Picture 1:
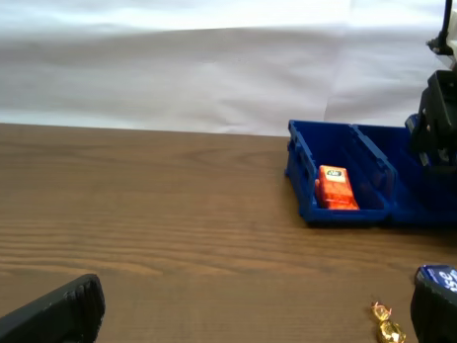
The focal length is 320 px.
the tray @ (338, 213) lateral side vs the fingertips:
Right
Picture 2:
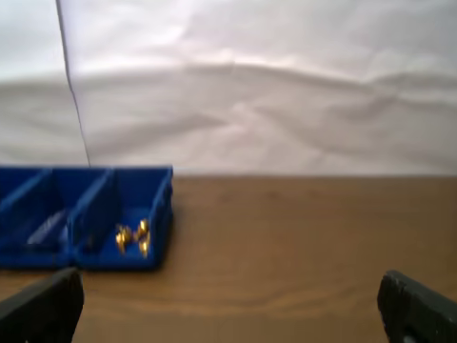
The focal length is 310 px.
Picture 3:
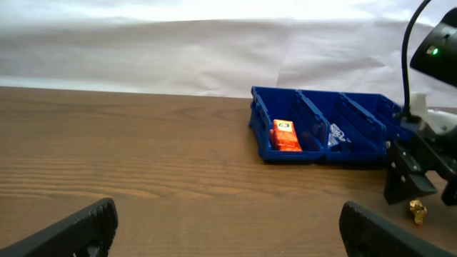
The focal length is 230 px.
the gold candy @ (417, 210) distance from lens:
32 centimetres
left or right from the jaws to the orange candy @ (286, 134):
Right
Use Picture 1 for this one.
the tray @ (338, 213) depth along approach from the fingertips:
25 centimetres
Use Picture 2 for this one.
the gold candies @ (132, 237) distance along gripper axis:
28 centimetres
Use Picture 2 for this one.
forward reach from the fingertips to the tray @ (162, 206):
28 centimetres
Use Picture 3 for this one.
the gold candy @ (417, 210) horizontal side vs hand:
Right
